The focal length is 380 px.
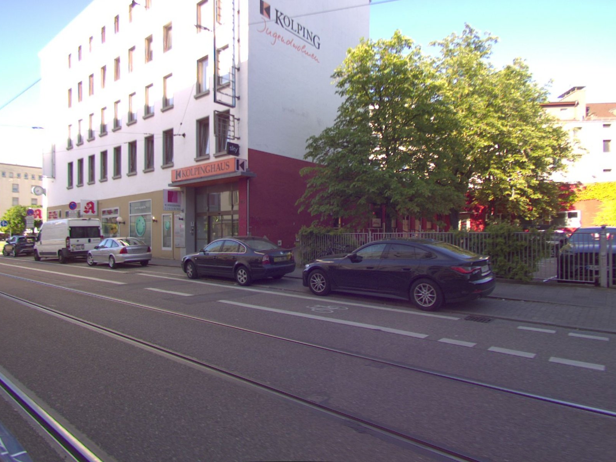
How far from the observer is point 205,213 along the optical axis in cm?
2126

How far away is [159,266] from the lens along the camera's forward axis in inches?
719

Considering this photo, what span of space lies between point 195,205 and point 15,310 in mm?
13386

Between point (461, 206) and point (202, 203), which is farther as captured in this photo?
point (202, 203)

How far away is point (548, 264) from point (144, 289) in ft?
36.1

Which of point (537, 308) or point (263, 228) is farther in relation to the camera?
point (263, 228)

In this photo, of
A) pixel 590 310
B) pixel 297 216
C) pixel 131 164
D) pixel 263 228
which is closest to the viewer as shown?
pixel 590 310

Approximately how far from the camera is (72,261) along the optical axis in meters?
21.7

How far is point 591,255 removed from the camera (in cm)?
1011

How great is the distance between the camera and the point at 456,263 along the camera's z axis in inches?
308

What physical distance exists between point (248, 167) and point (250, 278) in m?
7.34

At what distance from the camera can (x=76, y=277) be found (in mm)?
14556

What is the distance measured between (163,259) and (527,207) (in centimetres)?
2410

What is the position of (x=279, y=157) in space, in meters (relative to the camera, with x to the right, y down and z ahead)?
(-1.43, -3.57, 19.03)

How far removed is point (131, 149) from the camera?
80.9 ft

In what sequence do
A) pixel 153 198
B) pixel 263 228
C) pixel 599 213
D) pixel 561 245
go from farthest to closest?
1. pixel 599 213
2. pixel 153 198
3. pixel 263 228
4. pixel 561 245

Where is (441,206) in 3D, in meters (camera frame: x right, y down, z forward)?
(5.69, -1.04, 16.65)

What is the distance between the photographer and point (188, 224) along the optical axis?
20.3m

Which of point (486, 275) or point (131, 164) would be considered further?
point (131, 164)

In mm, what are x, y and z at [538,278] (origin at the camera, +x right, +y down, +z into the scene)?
(6061, 1220, 10426)

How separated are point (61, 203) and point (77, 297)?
27.5 meters

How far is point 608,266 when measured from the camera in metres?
9.50

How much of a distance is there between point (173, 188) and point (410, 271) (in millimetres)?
16105
